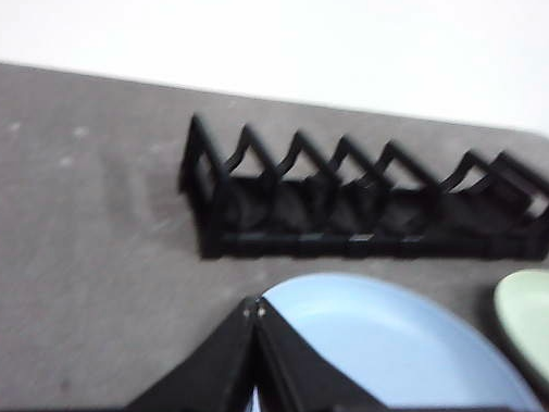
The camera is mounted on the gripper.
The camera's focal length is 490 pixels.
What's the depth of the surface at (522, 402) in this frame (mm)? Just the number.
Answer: 328
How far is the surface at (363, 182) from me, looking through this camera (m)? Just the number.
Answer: 0.548
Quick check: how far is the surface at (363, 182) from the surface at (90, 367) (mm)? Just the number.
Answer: 356
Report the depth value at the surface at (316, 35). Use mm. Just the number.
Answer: 783
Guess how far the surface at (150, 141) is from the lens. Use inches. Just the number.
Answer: 21.9
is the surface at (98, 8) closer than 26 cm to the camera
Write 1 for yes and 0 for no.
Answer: 0
